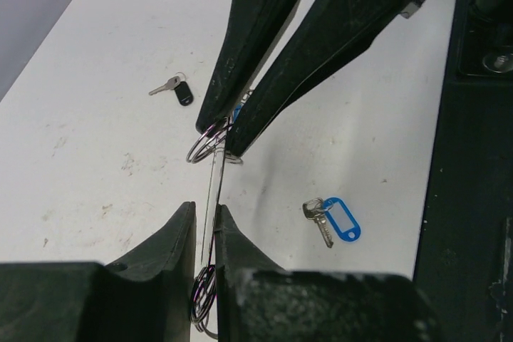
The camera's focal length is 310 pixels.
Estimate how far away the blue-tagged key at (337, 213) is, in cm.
30.4
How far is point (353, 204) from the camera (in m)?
0.316
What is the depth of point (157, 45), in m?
0.517
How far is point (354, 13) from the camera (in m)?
0.080
